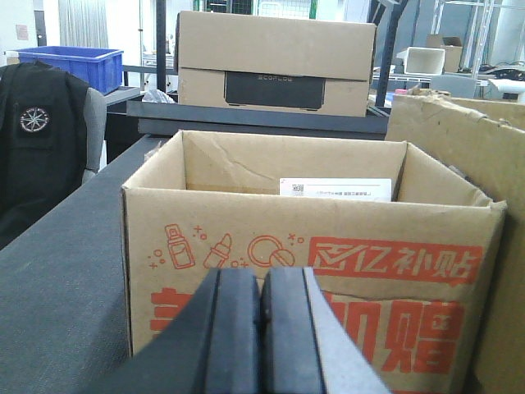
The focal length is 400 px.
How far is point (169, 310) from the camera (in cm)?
24.7
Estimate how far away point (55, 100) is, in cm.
110.3
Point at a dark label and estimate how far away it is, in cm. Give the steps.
Pixel: (275, 91)
Endpoints: (224, 87), (324, 94)
Apparent size = sqrt((324 - 224)^2 + (94 - 87)^2) = 100 px
Actual size: about 24.5 cm
Depth = focal length * actual size / apparent size = 400 * 24.5 / 100 = 98.0 cm
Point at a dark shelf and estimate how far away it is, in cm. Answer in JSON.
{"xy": [254, 120], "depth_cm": 95.5}
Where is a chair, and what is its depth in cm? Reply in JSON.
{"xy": [41, 139], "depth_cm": 109.9}
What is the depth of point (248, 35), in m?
0.949
